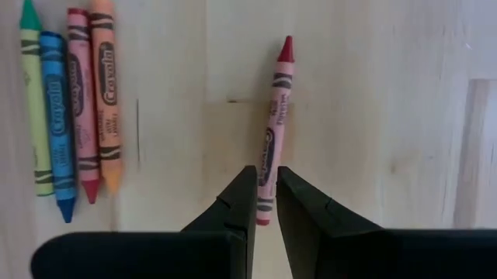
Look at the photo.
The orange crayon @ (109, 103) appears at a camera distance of 120 millimeters.
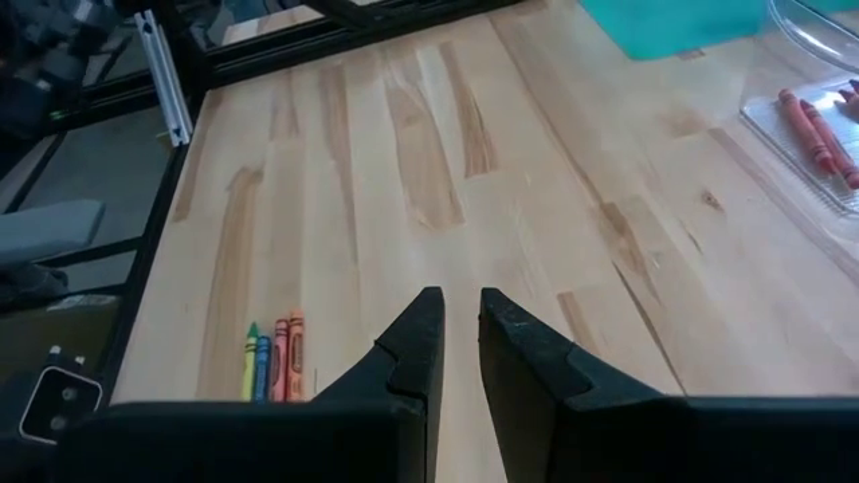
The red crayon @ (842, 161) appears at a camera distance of 298 millimeters.
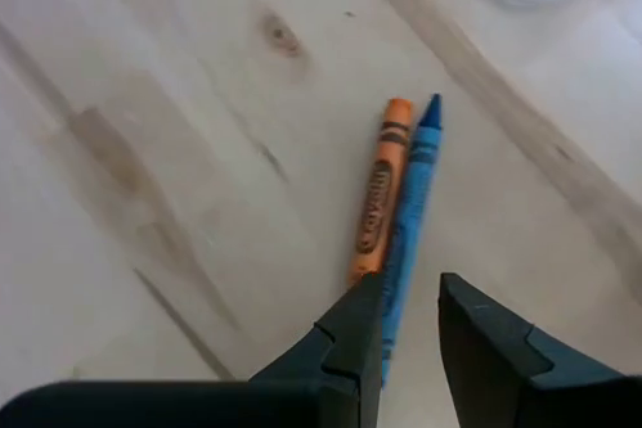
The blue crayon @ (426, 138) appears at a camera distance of 130 millimeters.
